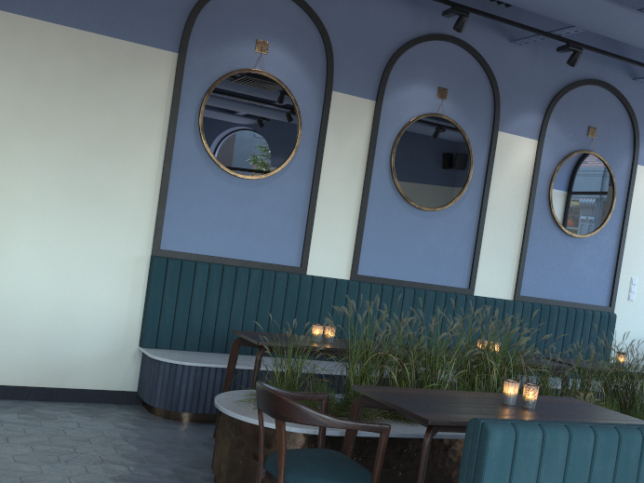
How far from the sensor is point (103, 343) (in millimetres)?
6180

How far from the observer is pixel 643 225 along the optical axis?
27.8ft

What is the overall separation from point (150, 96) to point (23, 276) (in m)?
1.61

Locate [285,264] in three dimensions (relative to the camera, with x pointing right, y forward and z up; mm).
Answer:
(-301, 6776, -192)

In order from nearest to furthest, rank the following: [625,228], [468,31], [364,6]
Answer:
[364,6], [468,31], [625,228]

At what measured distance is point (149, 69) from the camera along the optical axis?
6218 millimetres

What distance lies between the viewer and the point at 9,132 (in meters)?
5.83

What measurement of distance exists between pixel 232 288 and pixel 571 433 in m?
4.19

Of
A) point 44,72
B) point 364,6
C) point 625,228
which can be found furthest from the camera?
point 625,228

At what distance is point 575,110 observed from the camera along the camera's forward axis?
8.00 m

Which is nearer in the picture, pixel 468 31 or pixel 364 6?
pixel 364 6

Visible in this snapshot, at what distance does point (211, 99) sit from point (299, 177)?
94cm

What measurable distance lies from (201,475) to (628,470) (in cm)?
270

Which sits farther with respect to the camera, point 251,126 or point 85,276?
point 251,126

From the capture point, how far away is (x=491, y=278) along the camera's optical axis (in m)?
7.69

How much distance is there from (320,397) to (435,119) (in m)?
3.99

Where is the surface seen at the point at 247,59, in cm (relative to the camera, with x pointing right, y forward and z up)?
(-58, 654, 142)

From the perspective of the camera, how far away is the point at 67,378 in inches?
239

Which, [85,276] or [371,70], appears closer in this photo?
[85,276]

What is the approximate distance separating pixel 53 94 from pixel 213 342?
2.18 metres

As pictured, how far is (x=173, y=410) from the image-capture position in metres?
5.89

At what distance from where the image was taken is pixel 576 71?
7.97 meters

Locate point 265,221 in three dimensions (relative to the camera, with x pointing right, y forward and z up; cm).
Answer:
(-45, 668, 16)
